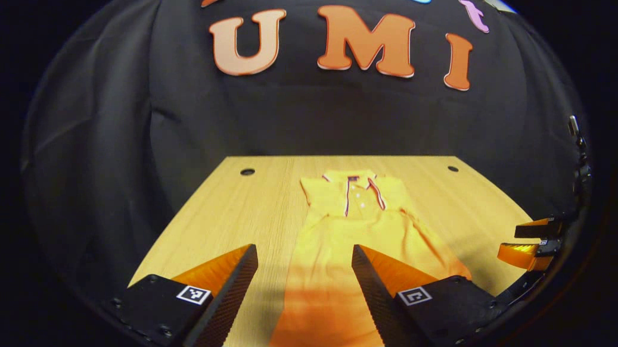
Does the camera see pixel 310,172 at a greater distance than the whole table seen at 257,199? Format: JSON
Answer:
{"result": true}
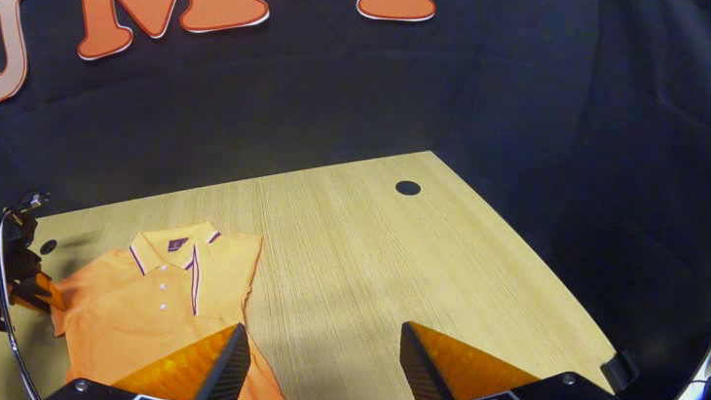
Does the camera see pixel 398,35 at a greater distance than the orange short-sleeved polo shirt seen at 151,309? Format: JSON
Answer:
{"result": true}
